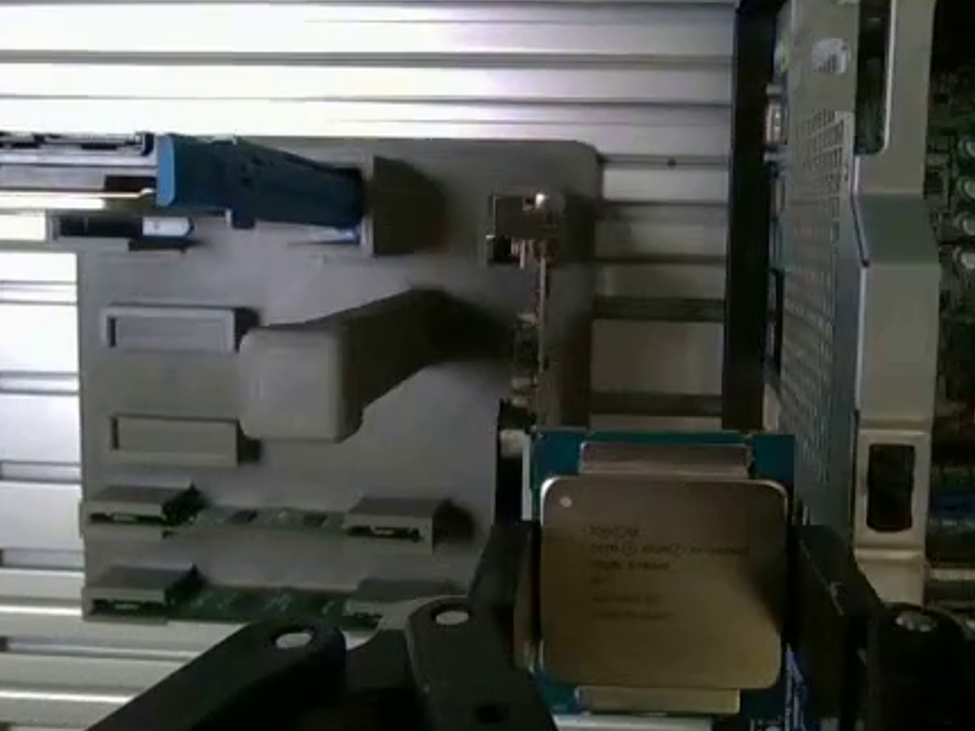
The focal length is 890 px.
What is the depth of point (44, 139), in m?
0.214
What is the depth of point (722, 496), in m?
0.136
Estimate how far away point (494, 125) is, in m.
0.362
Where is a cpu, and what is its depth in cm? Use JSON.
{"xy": [659, 589], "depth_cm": 13.6}
